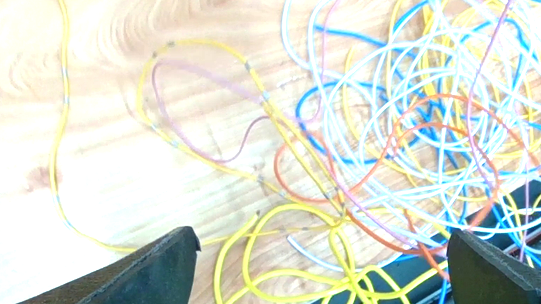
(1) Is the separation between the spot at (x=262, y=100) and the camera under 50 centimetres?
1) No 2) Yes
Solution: 2
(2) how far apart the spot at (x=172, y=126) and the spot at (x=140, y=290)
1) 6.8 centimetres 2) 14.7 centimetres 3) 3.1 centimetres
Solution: 2
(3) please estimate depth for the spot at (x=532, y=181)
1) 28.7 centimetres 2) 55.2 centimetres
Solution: 1
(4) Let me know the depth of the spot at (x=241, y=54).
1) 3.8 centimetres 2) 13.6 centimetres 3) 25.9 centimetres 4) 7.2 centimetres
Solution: 3
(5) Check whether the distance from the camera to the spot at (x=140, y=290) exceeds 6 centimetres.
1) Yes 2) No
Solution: 1
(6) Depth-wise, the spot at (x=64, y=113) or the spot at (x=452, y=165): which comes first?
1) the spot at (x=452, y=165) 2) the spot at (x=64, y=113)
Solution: 2
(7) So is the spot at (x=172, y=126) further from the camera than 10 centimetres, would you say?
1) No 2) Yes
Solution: 2
